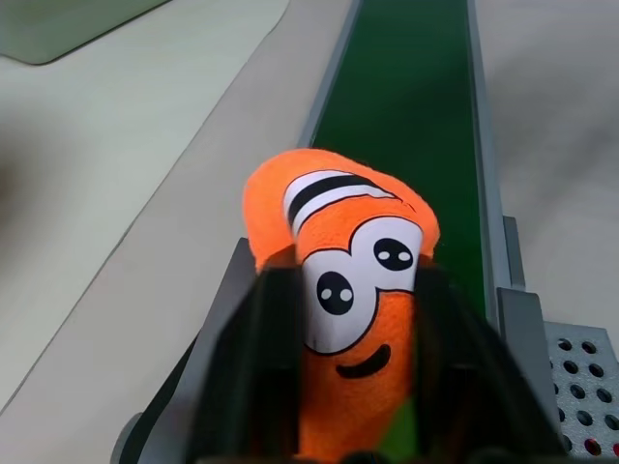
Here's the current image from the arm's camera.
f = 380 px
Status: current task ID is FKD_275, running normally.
> What's the distance from my viewpoint to pixel 498,357? No need to be exact.
6 cm
> Depth-wise, which is further back, pixel 16,345 or pixel 263,192?
pixel 16,345
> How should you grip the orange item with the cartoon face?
Hold it gently but securely from both sides, since it looks soft and could be squashed.
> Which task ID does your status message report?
The status message reports task ID FKD_275.
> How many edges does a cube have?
Twelve edges.
> Pixel 196,390 vs the toy at 349,251: is the first one nearer the camera? (Y/N)
N
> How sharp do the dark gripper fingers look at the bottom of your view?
Blurry and out of focus.
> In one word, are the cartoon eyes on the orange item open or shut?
Open
